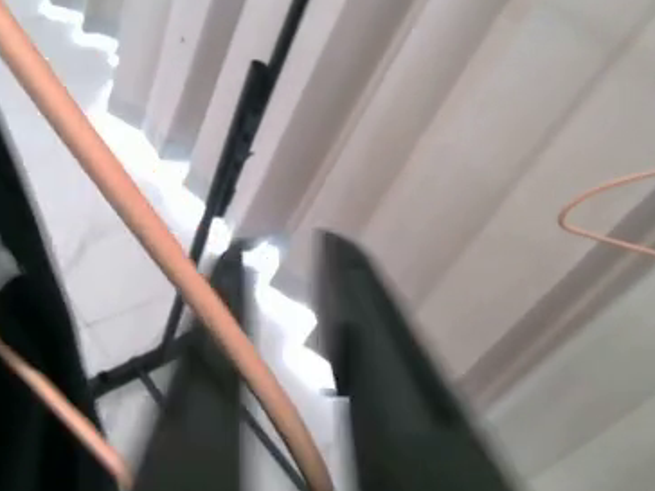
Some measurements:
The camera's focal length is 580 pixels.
Is pixel <652, 385> or pixel <402, 89> the nearer one?
pixel <652, 385>
Is pixel <605, 83> more remote from the camera than pixel <306, 321>? Write 1 for yes and 0 for no.
0
what depth is pixel <564, 193> at
39.6 in
Distance of pixel <591, 387> from the lens?
41.8 in
Estimate depth: pixel <538, 455>.
46.1 in
